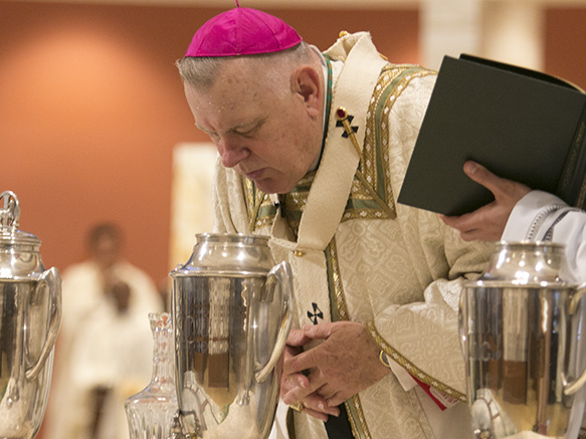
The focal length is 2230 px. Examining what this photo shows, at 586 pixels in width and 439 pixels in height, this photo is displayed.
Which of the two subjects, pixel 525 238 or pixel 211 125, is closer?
pixel 525 238

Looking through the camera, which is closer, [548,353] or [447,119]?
[548,353]

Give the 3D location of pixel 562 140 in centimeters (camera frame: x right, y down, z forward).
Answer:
(49, -14, 406)

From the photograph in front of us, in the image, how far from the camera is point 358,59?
5719mm

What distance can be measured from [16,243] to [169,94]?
50.3 ft

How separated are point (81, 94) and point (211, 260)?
16129 mm

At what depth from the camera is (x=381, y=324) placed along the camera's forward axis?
5.14 m

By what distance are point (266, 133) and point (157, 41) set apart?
1438cm

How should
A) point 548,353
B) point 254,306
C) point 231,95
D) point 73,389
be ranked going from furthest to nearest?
point 73,389 > point 231,95 > point 254,306 > point 548,353

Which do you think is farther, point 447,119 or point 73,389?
point 73,389

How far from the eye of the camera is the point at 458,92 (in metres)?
4.07

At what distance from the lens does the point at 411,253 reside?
17.7ft

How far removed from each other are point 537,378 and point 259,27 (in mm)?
2242

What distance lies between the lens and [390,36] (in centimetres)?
1911

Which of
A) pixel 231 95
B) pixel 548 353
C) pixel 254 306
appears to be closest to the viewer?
pixel 548 353

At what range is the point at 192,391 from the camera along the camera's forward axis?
374 cm

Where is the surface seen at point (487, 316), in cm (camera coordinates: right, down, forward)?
(28, 14, 322)

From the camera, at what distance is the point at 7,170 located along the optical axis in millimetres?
19385

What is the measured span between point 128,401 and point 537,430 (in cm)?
133

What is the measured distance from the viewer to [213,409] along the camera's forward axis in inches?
147

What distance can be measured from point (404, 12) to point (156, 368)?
1485cm

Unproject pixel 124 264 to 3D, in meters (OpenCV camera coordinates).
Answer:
(-1.43, 0.38, 18.90)

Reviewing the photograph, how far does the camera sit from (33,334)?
14.1 feet
